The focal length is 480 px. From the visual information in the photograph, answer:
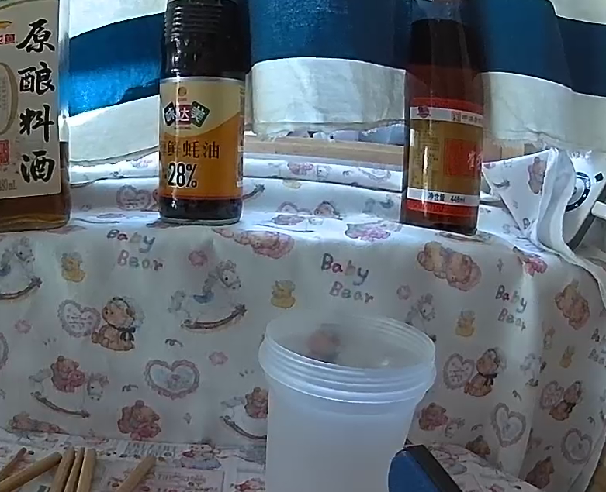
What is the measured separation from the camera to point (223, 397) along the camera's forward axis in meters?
0.300

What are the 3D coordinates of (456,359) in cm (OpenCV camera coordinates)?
(11.2, 7.6, 32.2)

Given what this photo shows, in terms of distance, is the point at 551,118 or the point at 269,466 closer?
the point at 269,466

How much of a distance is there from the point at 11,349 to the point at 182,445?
0.137m

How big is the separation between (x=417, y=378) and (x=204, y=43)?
0.793 ft

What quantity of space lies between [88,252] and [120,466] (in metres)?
0.140

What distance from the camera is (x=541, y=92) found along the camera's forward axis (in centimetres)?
31.7

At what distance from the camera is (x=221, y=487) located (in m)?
0.262

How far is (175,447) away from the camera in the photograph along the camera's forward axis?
297mm

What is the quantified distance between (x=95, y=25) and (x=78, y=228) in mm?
161

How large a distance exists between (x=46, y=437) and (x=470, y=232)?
1.139 feet

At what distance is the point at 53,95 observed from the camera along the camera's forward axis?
0.270 m

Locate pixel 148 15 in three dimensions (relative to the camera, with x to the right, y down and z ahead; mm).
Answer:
(-105, -178, 317)

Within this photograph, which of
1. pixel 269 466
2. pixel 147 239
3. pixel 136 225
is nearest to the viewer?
pixel 269 466

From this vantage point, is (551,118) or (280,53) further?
(551,118)

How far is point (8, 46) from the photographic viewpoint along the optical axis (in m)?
0.248

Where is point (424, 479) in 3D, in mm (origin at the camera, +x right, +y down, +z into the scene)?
(28, 48, 91)

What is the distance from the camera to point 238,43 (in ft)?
0.989

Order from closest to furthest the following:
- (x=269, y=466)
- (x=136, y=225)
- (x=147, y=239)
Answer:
(x=269, y=466) < (x=147, y=239) < (x=136, y=225)

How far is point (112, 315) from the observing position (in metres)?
0.278

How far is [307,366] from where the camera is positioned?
8.55 inches

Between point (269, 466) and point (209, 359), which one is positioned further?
point (209, 359)

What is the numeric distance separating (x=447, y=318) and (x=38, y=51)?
323 millimetres
